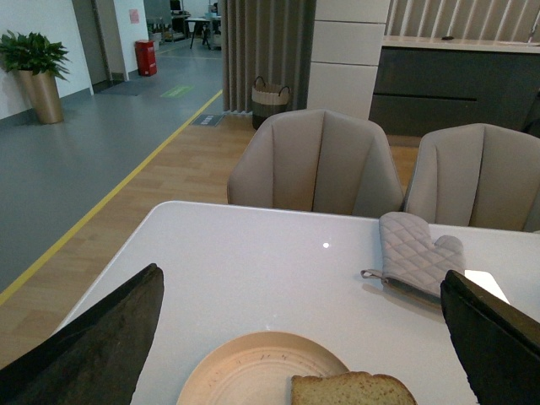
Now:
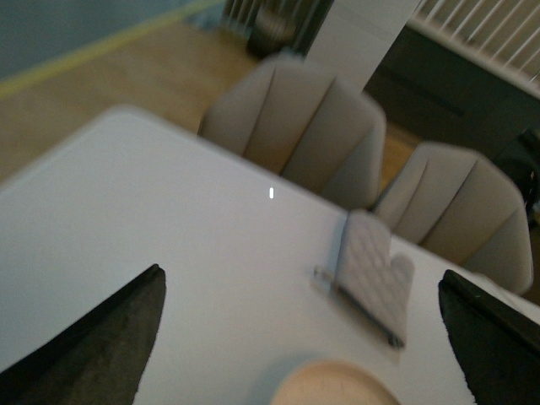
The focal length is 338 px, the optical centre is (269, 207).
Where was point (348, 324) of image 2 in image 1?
[411, 311]
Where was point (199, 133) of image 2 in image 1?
[229, 203]
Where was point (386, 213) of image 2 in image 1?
[417, 209]
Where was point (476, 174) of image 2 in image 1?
[490, 141]
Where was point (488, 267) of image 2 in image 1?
out of view
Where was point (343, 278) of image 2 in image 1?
[390, 270]
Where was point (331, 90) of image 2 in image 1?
[325, 124]
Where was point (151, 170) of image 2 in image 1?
[197, 239]
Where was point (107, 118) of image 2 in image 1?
[153, 213]
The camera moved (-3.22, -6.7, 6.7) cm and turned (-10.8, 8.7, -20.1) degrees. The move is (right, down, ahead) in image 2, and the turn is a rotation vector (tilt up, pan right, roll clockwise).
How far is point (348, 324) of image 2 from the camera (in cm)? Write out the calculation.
In image 1: (411, 311)
Lens distortion: small
With the camera's turn undone = (411, 311) rotated by (10.8, -8.7, 20.1) degrees = (320, 272)
Disparity in y = 272 − 324 = -52 px
Pixels from centre = 272 − 207 = 65 px
Depth = (focal length × move down − pixels from centre × move ahead) / disparity = (338 × (-6.7) − 65 × 6.7) / (-52) = (-2264.6 − 435.5) / (-52) = -2700.1 / (-52) = 51.9 cm
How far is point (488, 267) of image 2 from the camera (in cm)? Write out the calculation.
In image 1: out of view, so can't triangulate
Estimated depth ≈ 89.3 cm
